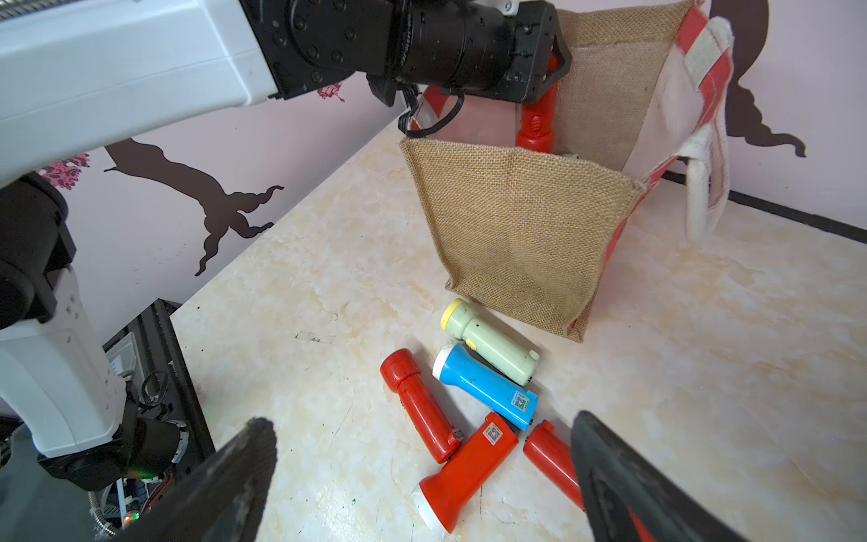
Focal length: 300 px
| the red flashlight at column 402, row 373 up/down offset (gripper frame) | Down by 19 centimeters. |
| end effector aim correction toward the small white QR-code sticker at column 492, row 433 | Right by 7 centimeters; down by 20 centimeters. |
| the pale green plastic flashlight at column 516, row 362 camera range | 35 centimeters. |
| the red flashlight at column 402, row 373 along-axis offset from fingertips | 21 centimeters. |
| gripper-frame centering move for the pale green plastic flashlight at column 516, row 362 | Right by 10 centimeters; down by 16 centimeters. |
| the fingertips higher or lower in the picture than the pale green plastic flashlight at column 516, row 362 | Lower. |
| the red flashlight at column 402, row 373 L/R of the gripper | Left. |
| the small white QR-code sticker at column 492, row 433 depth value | 32 centimeters. |
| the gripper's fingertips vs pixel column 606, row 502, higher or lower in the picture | Higher. |
